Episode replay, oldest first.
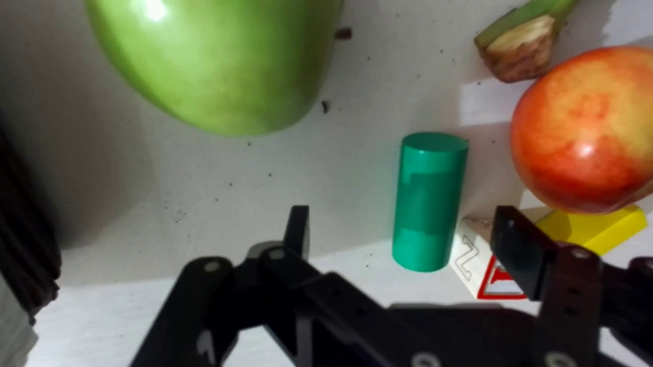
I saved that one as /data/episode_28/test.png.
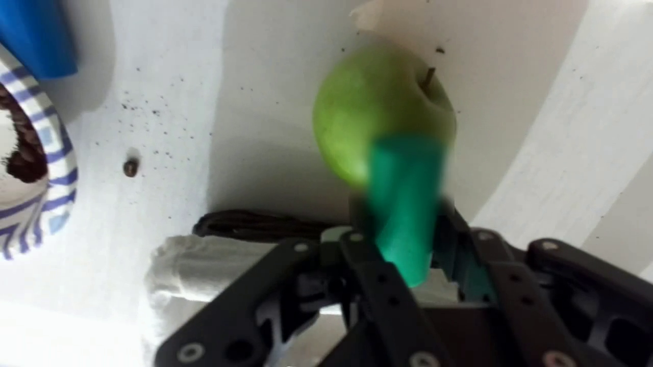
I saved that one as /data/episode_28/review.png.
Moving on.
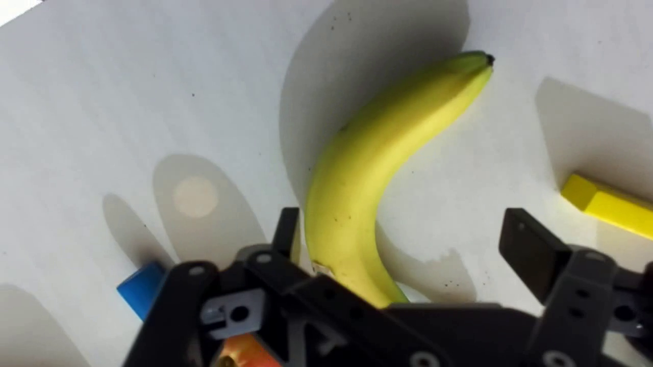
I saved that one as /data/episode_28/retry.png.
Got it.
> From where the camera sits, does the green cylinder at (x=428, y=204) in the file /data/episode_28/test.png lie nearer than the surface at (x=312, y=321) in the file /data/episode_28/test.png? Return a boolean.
false
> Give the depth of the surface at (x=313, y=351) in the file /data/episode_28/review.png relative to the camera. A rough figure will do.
~0.33 m
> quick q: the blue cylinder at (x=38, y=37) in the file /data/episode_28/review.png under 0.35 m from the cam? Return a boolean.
true
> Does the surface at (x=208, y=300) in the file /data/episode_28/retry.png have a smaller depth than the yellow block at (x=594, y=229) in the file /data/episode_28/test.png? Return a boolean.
true
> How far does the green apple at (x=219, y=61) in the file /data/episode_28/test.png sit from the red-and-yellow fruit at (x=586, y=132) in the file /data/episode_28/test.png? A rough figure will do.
~0.12 m
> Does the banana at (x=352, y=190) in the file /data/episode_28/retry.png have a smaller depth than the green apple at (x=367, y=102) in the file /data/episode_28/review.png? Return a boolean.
false
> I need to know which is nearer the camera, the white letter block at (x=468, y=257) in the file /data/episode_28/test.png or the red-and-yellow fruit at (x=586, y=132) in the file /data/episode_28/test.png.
the red-and-yellow fruit
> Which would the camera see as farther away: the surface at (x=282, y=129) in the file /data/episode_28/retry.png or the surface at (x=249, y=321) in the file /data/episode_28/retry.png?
the surface at (x=282, y=129) in the file /data/episode_28/retry.png
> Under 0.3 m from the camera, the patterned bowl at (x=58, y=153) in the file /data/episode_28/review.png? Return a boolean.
true
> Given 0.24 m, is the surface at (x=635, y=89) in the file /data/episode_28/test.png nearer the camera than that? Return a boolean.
true
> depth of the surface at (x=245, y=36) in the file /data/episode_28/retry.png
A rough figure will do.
~0.22 m
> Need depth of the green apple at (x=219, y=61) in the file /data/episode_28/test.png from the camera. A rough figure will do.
~0.10 m
